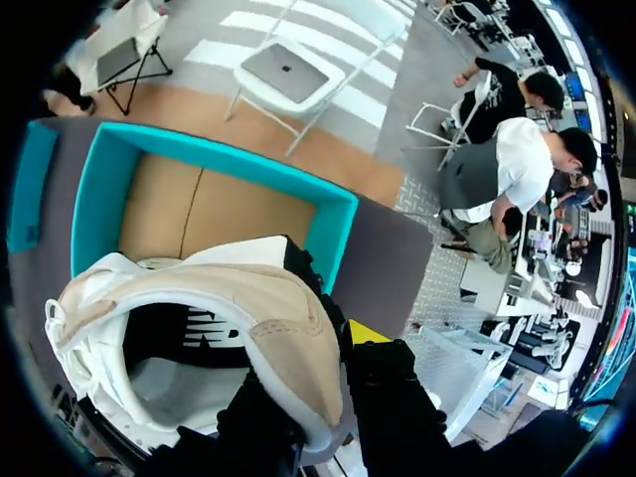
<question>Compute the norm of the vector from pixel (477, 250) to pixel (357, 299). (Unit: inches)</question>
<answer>33.7 in.</answer>
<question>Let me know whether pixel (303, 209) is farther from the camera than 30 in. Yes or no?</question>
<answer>No.</answer>
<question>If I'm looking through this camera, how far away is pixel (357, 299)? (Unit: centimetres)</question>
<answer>42.9 cm.</answer>
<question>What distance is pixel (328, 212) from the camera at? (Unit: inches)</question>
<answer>11.9 in.</answer>
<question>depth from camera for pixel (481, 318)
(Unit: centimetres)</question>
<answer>217.2 cm.</answer>
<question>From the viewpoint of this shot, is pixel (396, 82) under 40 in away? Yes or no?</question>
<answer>No.</answer>
